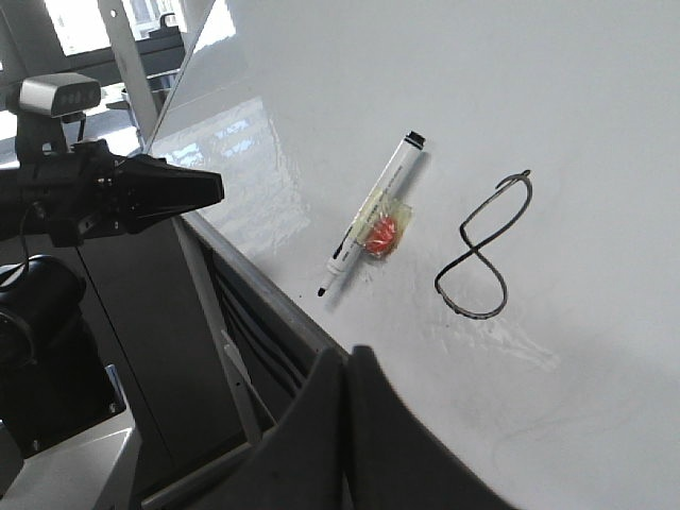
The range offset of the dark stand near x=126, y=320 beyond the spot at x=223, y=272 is 539 mm.
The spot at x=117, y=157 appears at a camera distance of 399 mm.
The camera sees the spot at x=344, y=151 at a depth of 472 mm.
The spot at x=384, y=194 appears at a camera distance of 387 mm.
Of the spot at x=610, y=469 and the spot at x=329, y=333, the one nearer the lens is the spot at x=610, y=469.
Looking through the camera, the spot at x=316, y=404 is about 86 mm away.
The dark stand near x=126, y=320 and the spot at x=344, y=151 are 872 mm apart.
